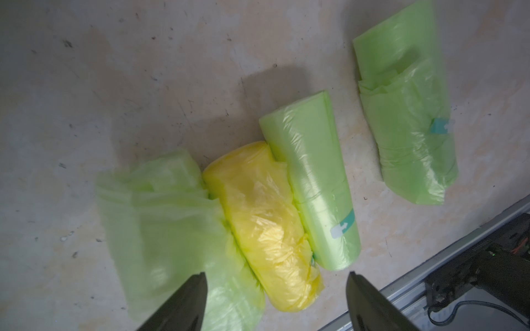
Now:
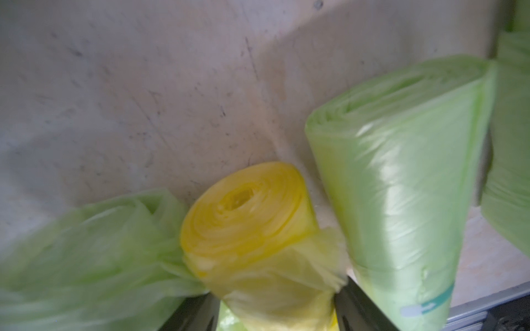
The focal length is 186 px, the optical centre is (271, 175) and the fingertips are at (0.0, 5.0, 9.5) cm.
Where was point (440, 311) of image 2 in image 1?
[352, 231]
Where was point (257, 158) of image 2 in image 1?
[245, 142]
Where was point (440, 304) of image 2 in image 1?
[350, 224]
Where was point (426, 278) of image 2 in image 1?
[335, 199]
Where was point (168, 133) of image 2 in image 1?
[194, 124]
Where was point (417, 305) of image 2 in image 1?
[338, 225]
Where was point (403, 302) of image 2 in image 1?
[329, 224]
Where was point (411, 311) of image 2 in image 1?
[336, 232]
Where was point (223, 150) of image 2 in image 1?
[225, 136]
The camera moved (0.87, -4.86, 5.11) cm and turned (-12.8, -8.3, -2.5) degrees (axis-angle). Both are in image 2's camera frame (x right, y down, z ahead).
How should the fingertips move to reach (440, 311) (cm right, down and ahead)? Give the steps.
Match in image 1: (352, 231)
Lens distortion: small
Without the rotation = (352, 231) rotated by (12.8, 8.3, 2.5) degrees = (380, 194)
Shift in y = 194 - 311 = -117 px
Pixels from centre = 194 - 175 = 19 px
Depth = (focal length × move down - pixels from centre × move ahead) / shift = (186 × (-4.86) - 19 × 5.11) / (-117) = (-903.96 - 97.09) / (-117) = -1001.05 / (-117) = 8.6 cm
Right of the camera ≈ 7.8 cm
Down from the camera ≈ 5.9 cm
Offset = (right, down, depth) - fingertips = (7.8, 5.9, 8.6) - (0.0, 5.0, 9.5) = (7.8, 0.9, -0.9) cm
Would the fingertips close on that exact spot? no
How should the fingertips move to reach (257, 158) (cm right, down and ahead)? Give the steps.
Match in image 1: (245, 142)
Lens distortion: small
Without the rotation = (245, 142) rotated by (12.8, 8.3, 2.5) degrees = (274, 96)
Shift in y = 96 - 158 = -62 px
Pixels from centre = 96 - 175 = -79 px
Depth = (focal length × move down - pixels from centre × move ahead) / shift = (186 × (-4.86) - (-79) × 5.11) / (-62) = (-903.96 - (-403.69)) / (-62) = -500.27 / (-62) = 8.1 cm
Right of the camera = (x - centre x) × depth / focal length = (257 - 271) × 8.1 / 186 = -0.6 cm
Down from the camera = (y - centre y) × depth / focal length = (158 - 175) × 8.1 / 186 = -0.7 cm
Offset = (right, down, depth) - fingertips = (-0.6, -0.7, 8.1) - (0.0, 5.0, 9.5) = (-0.6, -5.7, -1.4) cm
Would the fingertips close on that exact spot? no
